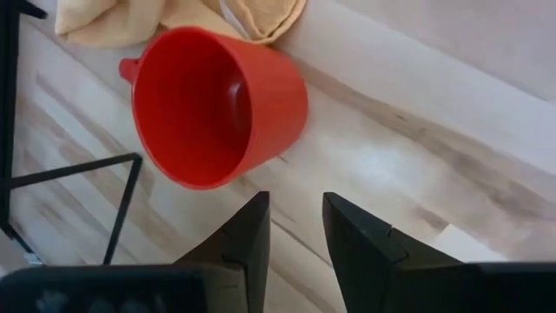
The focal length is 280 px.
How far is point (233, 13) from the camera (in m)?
0.205
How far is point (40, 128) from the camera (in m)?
0.408
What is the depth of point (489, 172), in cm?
17.3
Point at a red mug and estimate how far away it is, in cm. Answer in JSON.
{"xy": [219, 91], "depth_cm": 21.8}
